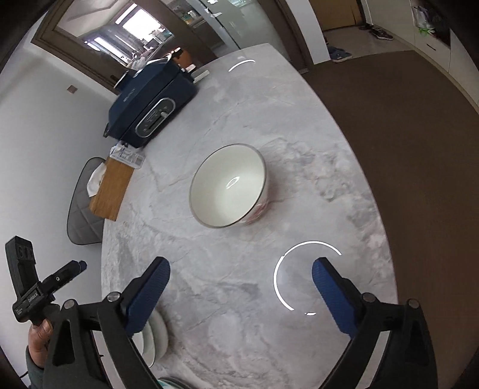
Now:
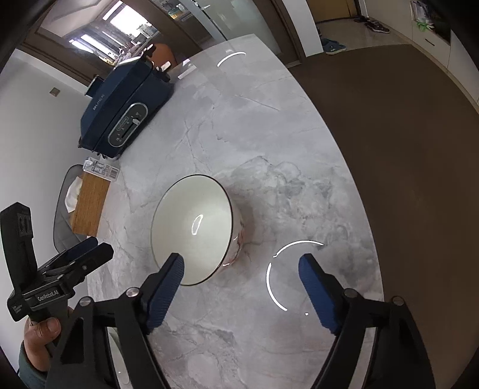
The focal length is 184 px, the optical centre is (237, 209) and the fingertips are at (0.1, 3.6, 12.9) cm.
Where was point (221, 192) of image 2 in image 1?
[257, 158]
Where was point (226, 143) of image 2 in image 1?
[251, 129]
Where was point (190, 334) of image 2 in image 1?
[214, 294]
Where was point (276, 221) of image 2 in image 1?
[295, 182]
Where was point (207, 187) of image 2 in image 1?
[244, 155]
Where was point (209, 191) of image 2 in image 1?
[244, 157]
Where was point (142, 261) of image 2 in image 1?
[169, 232]
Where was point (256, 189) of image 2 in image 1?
[278, 161]
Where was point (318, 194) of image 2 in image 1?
[327, 162]
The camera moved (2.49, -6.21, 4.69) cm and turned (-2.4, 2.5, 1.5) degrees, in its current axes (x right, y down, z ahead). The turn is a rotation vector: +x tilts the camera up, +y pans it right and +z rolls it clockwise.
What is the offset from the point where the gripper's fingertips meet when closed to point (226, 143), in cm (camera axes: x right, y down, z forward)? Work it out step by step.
In image 1: (251, 129)
Lens distortion: too large to triangulate
Depth by eye ≈ 27.4 cm
Right of the camera ≈ -1.8 cm
Down from the camera ≈ -10.3 cm
From the fingertips = (right, down, depth) - fingertips = (-1.8, -10.3, 27.4) - (0.1, 3.6, 12.9) = (-1.9, -13.9, 14.5) cm
Would the fingertips close on that exact spot? no
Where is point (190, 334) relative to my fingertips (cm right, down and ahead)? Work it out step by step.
In image 1: (214, 294)
Lens distortion: too large to triangulate
Depth by eye ≈ 21.7 cm
Right of the camera ≈ -6.9 cm
Down from the camera ≈ 18.3 cm
From the fingertips = (right, down, depth) - fingertips = (-6.9, 18.3, 21.7) - (0.1, 3.6, 12.9) = (-7.0, 14.7, 8.8) cm
Would the fingertips close on that exact spot? no
